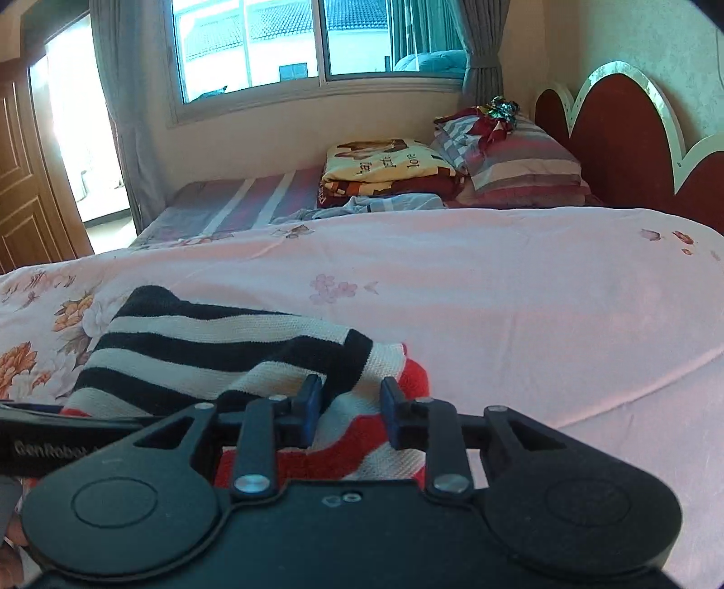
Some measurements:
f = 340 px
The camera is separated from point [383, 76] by 1429 millimetres.
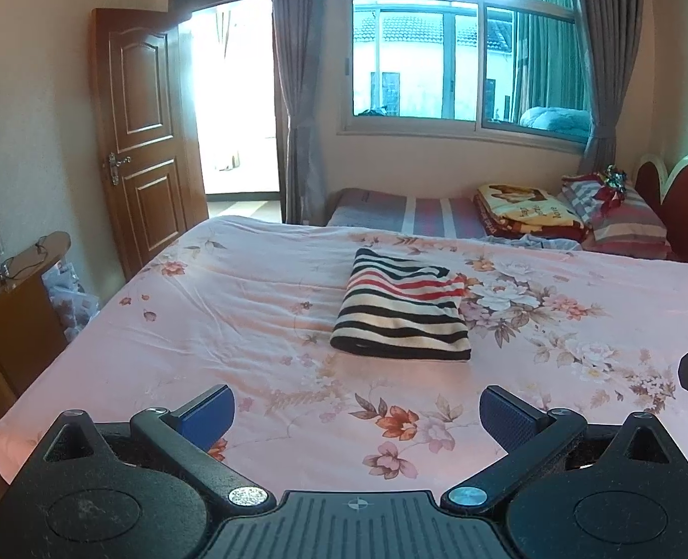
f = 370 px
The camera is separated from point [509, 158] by 2091 millimetres.
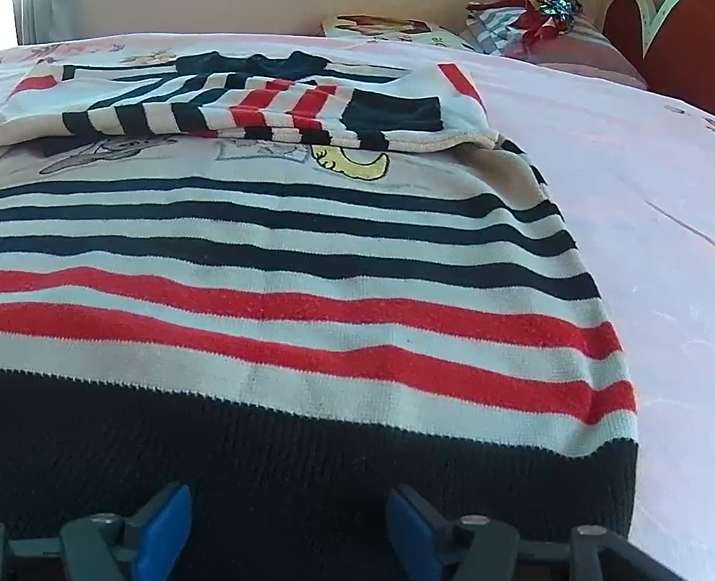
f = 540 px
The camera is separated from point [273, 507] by 147 millimetres.
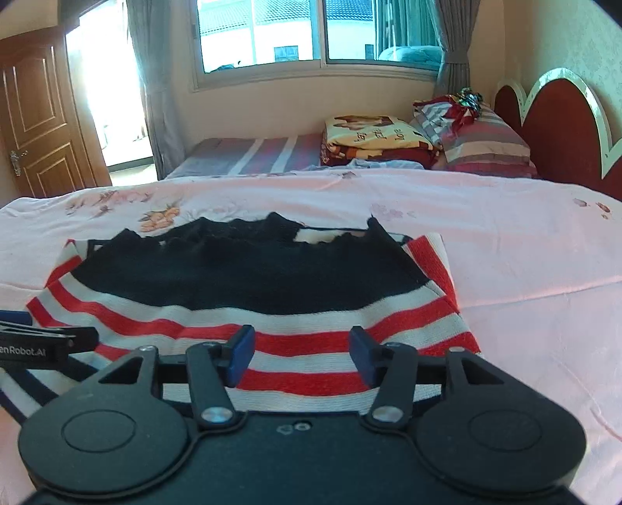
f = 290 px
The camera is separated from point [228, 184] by 422 millimetres.
